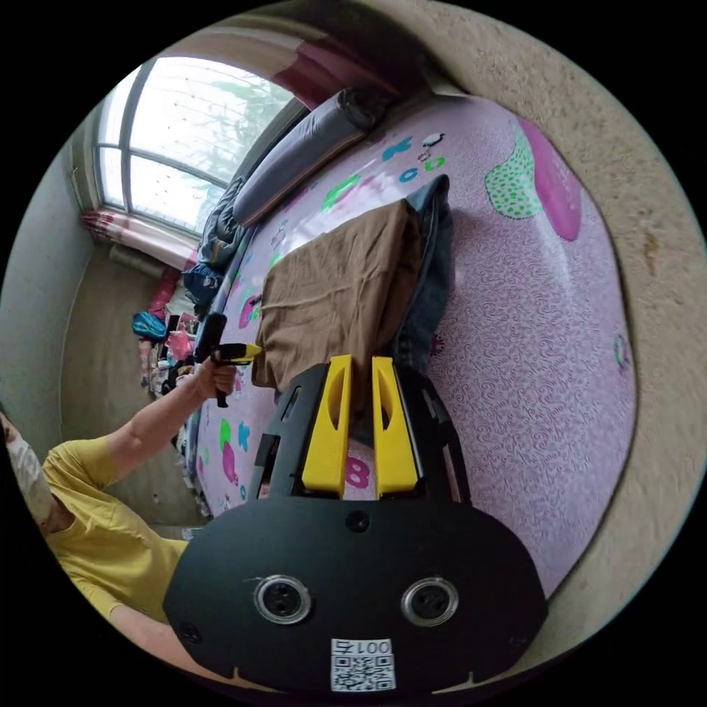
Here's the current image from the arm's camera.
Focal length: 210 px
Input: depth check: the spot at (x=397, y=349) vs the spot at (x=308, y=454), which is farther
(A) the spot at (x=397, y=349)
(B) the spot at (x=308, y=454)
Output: A
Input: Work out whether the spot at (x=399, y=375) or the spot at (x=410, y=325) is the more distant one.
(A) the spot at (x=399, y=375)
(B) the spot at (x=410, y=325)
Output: B
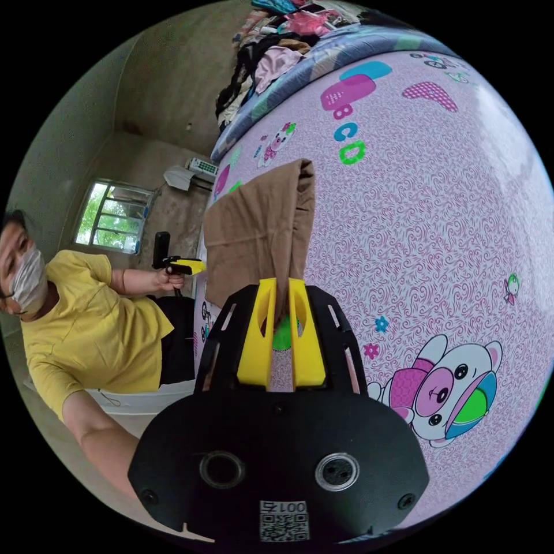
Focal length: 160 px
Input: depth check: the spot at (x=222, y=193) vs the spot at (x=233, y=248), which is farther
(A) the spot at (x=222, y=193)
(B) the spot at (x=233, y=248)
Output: A
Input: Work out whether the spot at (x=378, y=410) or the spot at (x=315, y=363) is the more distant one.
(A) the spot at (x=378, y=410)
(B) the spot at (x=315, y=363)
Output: B
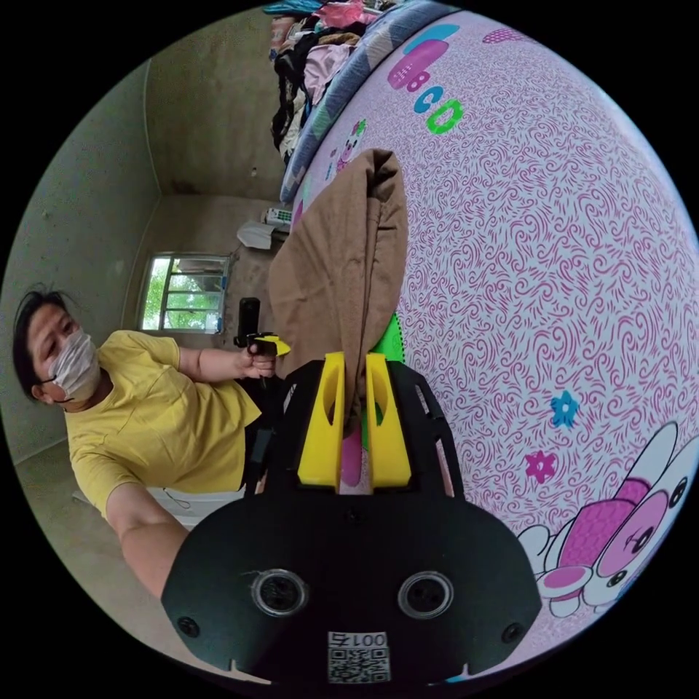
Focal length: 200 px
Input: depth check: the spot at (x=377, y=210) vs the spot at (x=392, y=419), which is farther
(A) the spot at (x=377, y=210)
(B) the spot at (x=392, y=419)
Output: A
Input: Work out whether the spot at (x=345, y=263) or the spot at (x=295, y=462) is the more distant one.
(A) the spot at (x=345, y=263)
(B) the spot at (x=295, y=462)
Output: A
